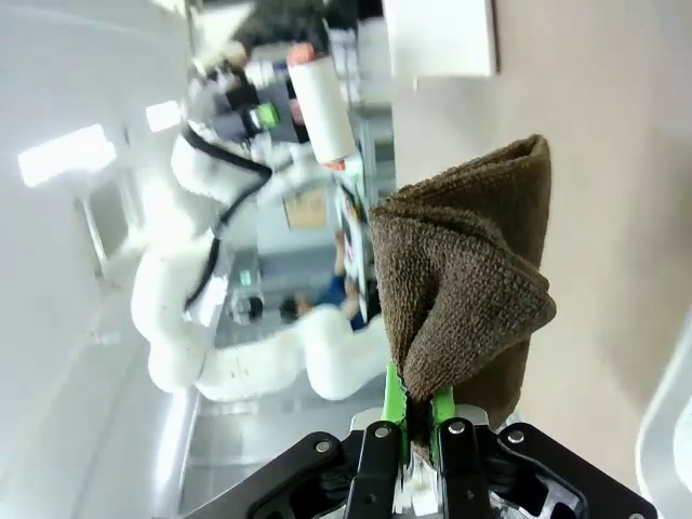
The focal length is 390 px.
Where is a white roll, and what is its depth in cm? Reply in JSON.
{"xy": [316, 81], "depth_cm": 32.7}
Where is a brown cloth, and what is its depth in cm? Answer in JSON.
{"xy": [460, 237], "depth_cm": 11.0}
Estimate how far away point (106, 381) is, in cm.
214.5
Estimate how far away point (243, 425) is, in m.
3.160
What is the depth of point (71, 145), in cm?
202.1
